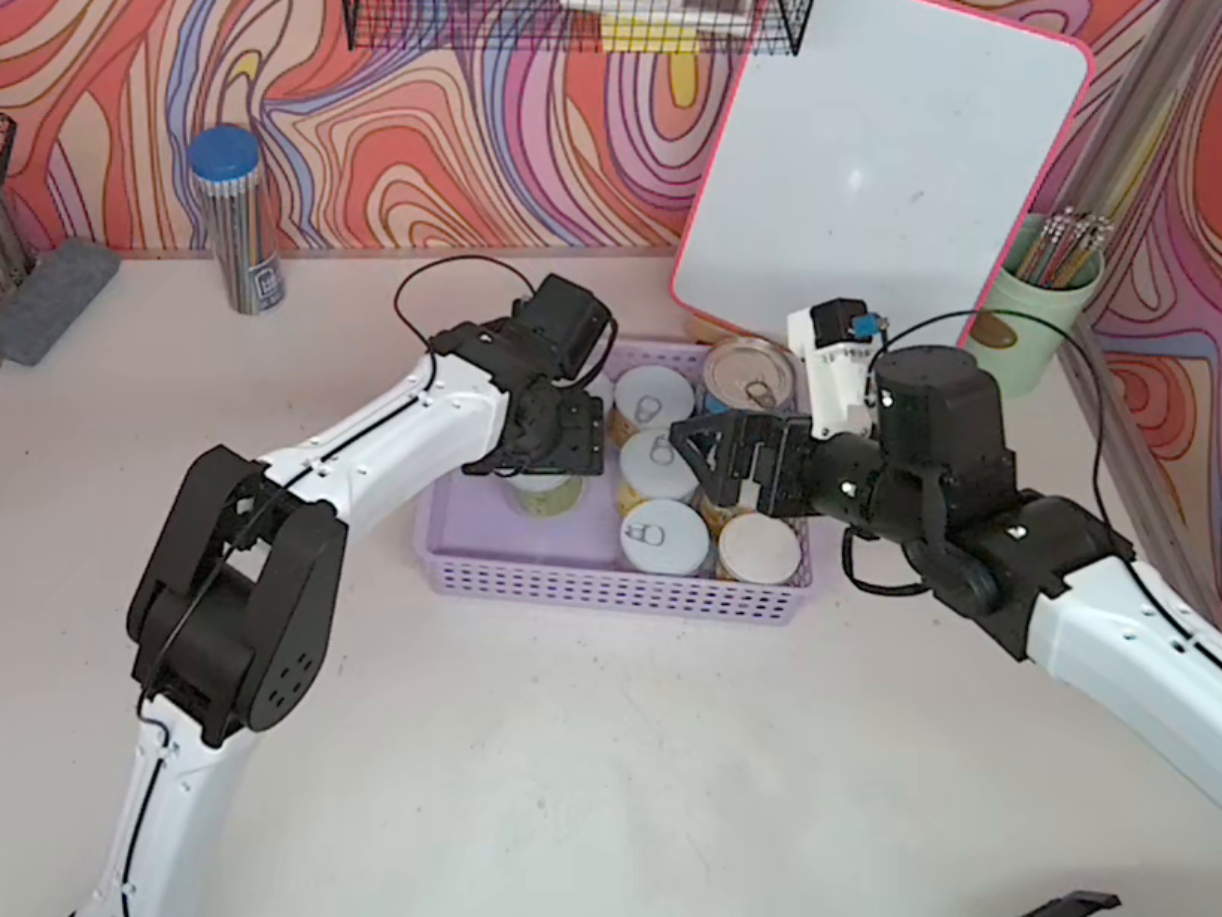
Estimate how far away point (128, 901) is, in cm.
62.1
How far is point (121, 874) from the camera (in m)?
0.61
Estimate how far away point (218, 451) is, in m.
0.58
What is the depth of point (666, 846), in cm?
84.1
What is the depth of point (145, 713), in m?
0.59
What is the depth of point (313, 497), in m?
0.57
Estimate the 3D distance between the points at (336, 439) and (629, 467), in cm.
42.7
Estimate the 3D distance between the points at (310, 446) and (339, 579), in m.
0.08
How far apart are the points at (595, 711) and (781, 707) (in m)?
0.16
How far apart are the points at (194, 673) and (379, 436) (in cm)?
16.1
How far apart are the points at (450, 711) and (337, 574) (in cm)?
38.8
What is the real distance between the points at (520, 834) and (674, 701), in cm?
16.7
